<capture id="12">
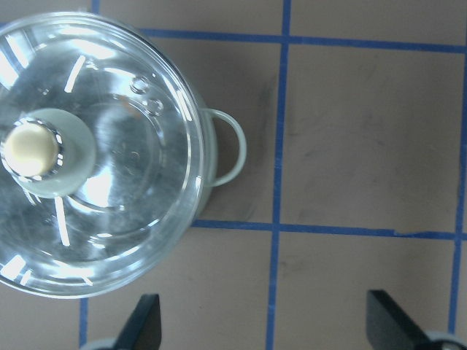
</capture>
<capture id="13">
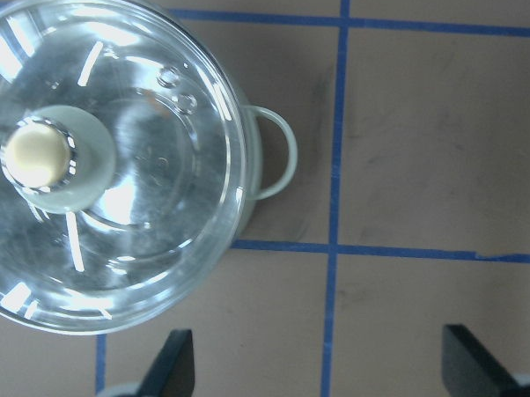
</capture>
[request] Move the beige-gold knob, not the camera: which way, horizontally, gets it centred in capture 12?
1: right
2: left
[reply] 1
